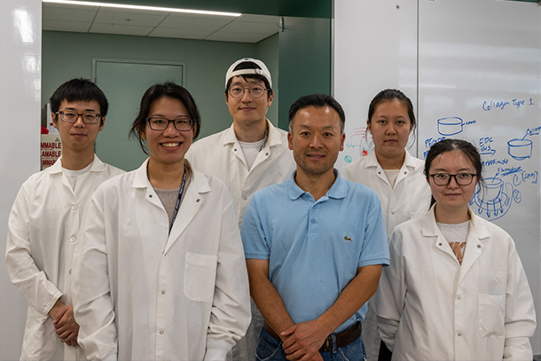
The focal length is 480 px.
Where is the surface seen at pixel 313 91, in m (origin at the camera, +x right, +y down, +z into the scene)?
(0.31, -0.64, 3.41)

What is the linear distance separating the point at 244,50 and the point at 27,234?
18.3ft

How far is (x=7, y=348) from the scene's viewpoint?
102 inches

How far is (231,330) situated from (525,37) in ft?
10.6

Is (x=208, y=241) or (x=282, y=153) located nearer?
(x=208, y=241)

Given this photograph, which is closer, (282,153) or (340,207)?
(340,207)

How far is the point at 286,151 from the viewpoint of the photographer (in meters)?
2.41

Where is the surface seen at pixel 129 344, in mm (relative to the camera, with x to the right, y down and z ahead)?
(-488, 566, 1640)

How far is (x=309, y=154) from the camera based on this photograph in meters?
1.83

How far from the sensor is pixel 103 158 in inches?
255

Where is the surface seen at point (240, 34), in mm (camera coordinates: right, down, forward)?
(-409, -2015, 6543)

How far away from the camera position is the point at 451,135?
341cm

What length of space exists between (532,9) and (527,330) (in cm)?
277

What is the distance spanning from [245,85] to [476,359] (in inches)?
60.5

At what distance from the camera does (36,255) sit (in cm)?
204

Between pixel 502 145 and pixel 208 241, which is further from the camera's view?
pixel 502 145

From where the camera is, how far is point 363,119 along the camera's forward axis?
129 inches

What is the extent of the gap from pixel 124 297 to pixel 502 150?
297 centimetres

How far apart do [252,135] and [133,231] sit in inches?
37.5

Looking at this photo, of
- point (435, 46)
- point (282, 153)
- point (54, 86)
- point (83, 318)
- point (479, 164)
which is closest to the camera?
point (83, 318)

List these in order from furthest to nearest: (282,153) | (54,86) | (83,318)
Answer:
(54,86), (282,153), (83,318)

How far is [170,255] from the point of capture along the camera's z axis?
1.63m

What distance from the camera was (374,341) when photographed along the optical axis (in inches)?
96.7
